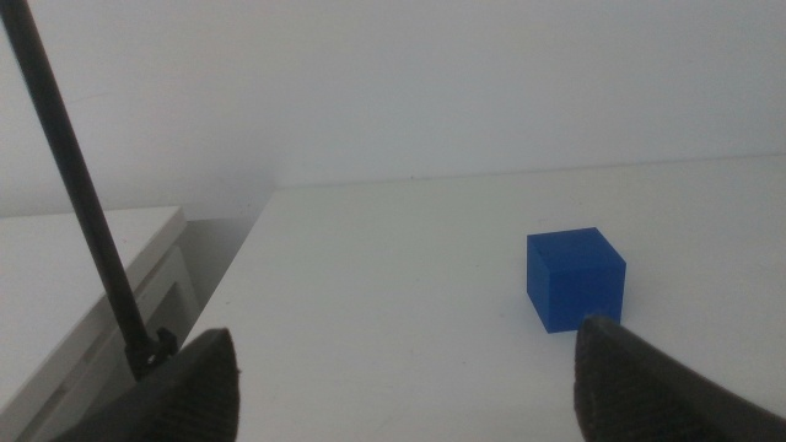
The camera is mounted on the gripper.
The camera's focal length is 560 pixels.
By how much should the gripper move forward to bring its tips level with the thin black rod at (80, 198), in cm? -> 30.8 cm
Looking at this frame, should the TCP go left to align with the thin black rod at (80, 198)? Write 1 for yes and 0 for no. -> 1
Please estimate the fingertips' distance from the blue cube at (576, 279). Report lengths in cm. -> 27.0 cm
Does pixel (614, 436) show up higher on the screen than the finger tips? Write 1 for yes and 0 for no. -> 0
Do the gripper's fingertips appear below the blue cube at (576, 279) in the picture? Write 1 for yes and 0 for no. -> 1
